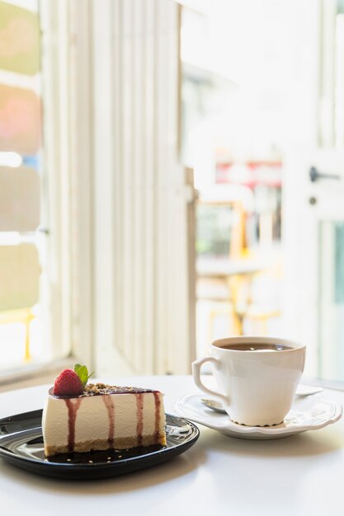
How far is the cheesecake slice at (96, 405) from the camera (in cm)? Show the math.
Opposite edges: (42, 412), (164, 412)
True size across the view ≈ 12.5 cm
Size in the image = 164 − 42 = 122 px
Focal length ≈ 650 px
Depth = focal length × true size / size in the image = 650 × 12.5 / 122 = 66.6 cm
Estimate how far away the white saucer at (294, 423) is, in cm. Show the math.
Opposite edges: (176, 412), (343, 412)
True size across the view ≈ 19.0 cm
Size in the image = 343 − 176 = 167 px
Depth = focal length × true size / size in the image = 650 × 19.0 / 167 = 74.0 cm
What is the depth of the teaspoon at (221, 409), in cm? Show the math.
Opposite edges: (205, 406), (321, 391)
True size across the view ≈ 14.8 cm
Size in the image = √((321 − 205)² + (406 − 391)²) = 117 px
Depth = focal length × true size / size in the image = 650 × 14.8 / 117 = 82.2 cm
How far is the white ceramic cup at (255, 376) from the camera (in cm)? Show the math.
Opposite edges: (192, 368), (304, 368)
True size across the view ≈ 12.2 cm
Size in the image = 304 − 192 = 112 px
Depth = focal length × true size / size in the image = 650 × 12.2 / 112 = 70.8 cm
